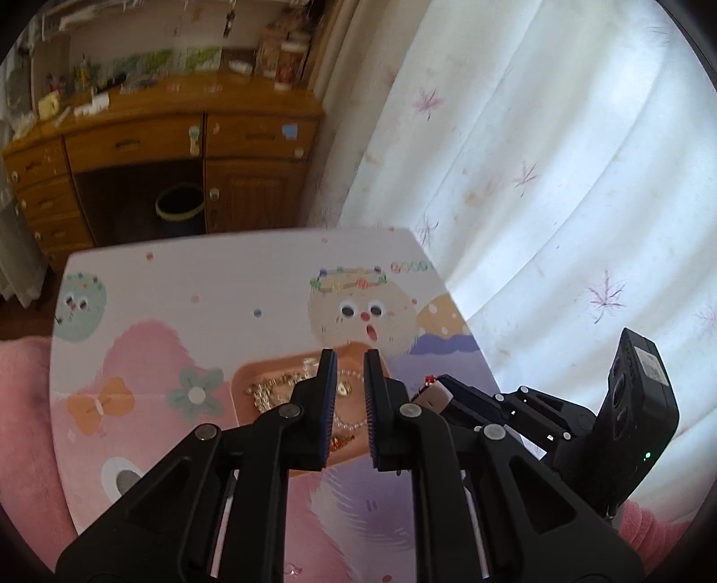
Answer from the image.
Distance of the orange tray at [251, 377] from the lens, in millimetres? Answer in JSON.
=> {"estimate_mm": 297}
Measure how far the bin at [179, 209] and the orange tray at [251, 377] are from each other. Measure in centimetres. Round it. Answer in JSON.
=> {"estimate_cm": 103}
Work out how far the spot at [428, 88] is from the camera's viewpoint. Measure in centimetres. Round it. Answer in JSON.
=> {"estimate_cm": 40}
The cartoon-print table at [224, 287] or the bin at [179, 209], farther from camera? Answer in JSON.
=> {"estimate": "bin"}
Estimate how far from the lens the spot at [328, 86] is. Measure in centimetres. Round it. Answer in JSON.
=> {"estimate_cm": 71}
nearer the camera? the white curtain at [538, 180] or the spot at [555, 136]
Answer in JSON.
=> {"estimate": "spot at [555, 136]"}
